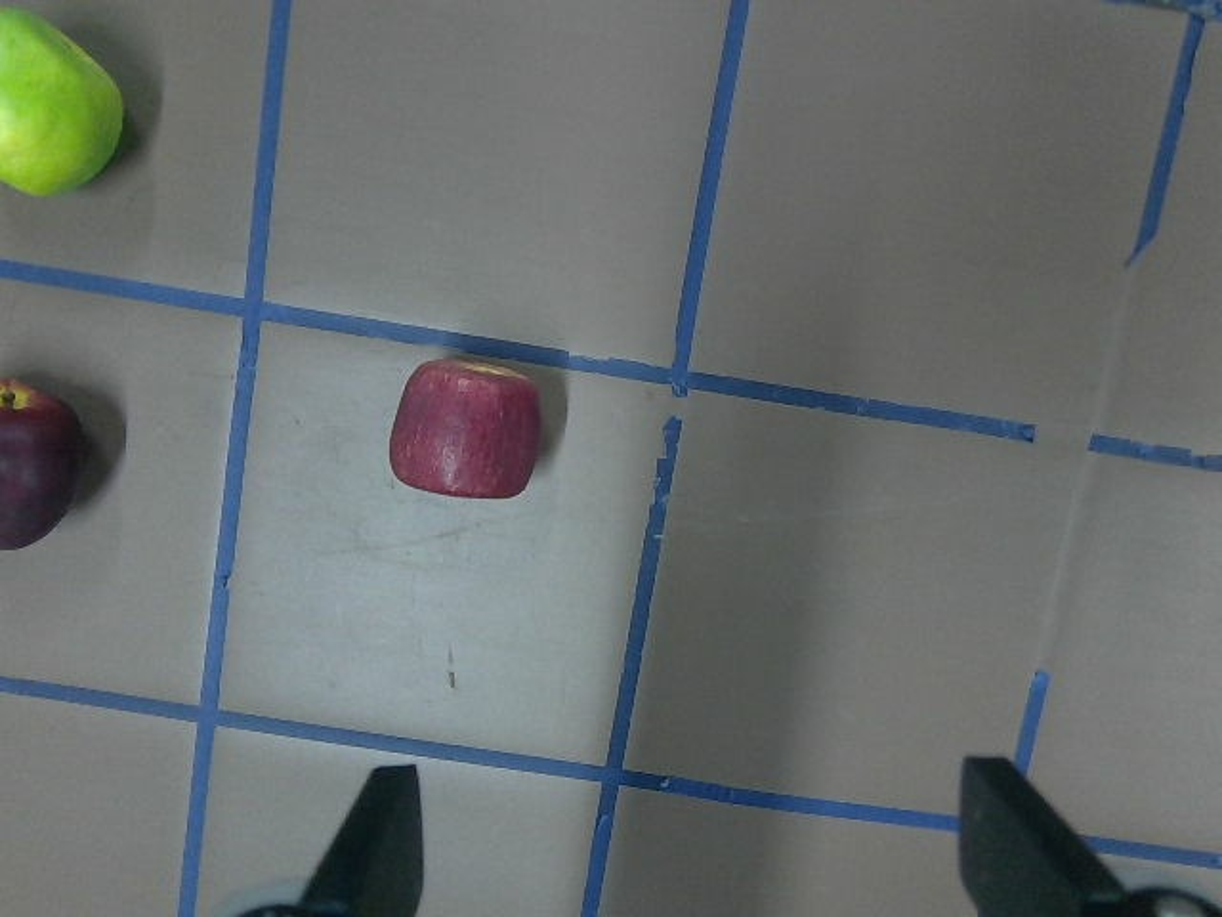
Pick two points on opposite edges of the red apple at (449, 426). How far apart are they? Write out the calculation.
Real size ≈ 7.3 cm
Edge pixels: (396, 419), (540, 439)
Size in the image = √((540 - 396)² + (439 - 419)²) = 145 px
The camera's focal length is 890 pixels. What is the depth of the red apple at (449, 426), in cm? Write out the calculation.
Depth = focal length · real size / size in the image = 890 · 7.3 / 145 = 44.8 cm
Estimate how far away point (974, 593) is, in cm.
51.3
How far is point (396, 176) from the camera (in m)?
0.481
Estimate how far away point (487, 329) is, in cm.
49.3
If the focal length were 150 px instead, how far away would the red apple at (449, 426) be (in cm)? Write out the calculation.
Depth = focal length · real size / size in the image = 150 · 7.3 / 145 = 7.6 cm
